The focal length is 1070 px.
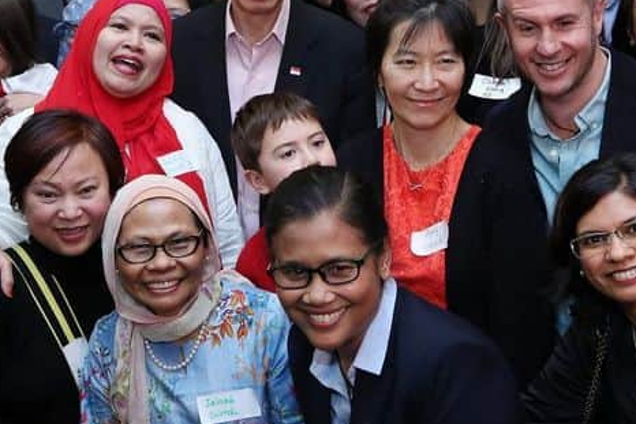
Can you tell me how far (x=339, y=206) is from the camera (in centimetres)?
195

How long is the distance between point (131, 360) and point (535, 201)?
968 millimetres

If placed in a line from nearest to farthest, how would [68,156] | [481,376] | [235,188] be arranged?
[481,376]
[68,156]
[235,188]

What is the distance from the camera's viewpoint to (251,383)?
7.25 feet

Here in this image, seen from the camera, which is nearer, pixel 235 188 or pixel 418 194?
pixel 418 194

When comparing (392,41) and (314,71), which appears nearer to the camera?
(392,41)

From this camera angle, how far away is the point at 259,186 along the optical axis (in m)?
2.76

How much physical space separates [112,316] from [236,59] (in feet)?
4.23

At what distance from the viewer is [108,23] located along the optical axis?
286 centimetres

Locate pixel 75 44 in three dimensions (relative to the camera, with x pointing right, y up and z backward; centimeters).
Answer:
(-68, 47, -296)

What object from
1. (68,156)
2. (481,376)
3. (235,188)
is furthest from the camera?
(235,188)

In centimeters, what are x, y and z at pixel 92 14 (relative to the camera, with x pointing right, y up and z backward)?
(-62, 55, -292)

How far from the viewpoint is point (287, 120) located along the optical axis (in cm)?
268

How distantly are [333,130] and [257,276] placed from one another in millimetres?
776

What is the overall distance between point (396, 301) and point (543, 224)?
56 centimetres

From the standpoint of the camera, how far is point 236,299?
7.48 feet

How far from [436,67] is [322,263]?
28.0 inches

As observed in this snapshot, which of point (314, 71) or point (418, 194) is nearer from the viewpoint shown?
point (418, 194)

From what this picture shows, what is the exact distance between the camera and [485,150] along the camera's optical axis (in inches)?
97.2

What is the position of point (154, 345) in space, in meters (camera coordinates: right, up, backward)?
(-0.34, -0.28, -2.23)

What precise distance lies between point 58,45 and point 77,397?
194cm

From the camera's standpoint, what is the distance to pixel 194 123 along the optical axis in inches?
119

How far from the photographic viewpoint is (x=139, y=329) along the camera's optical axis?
2.22 meters
